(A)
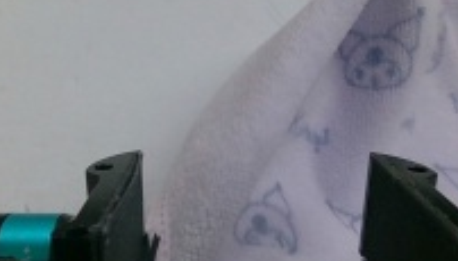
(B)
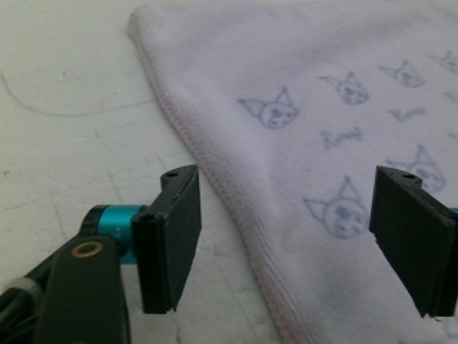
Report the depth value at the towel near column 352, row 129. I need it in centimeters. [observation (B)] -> About 15.9 centimeters
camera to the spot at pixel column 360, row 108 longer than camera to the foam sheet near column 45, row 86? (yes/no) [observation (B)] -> Yes
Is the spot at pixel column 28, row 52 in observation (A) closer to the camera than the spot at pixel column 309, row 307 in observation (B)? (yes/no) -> No
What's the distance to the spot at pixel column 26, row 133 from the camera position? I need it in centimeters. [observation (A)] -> About 16.3 centimeters
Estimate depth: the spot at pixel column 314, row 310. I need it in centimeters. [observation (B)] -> About 10.4 centimeters
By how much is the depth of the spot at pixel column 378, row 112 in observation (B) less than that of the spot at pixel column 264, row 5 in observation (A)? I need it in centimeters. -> 6.1 centimeters
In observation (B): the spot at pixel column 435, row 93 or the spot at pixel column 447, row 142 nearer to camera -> The spot at pixel column 447, row 142
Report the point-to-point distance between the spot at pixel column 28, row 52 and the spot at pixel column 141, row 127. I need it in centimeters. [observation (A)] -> About 5.6 centimeters
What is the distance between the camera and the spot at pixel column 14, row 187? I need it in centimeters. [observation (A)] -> About 14.9 centimeters
